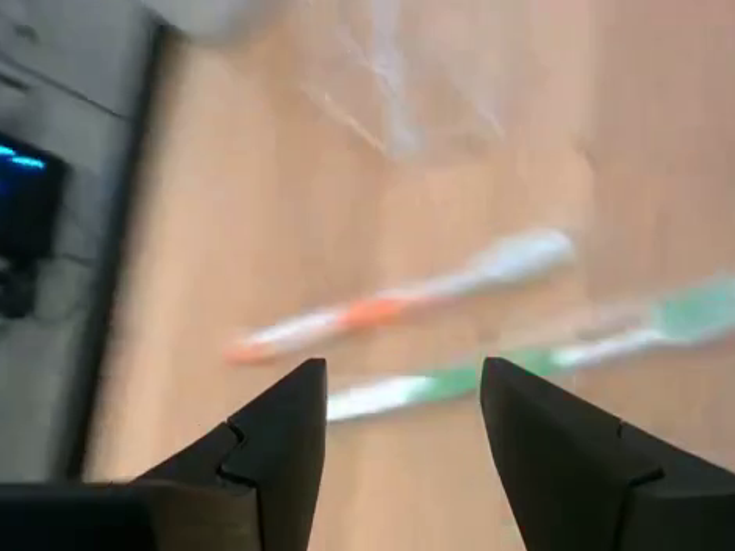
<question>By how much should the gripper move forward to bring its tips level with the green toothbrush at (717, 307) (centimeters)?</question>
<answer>5.7 cm.</answer>
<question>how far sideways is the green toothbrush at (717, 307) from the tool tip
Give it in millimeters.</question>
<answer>Right: 109 mm.</answer>
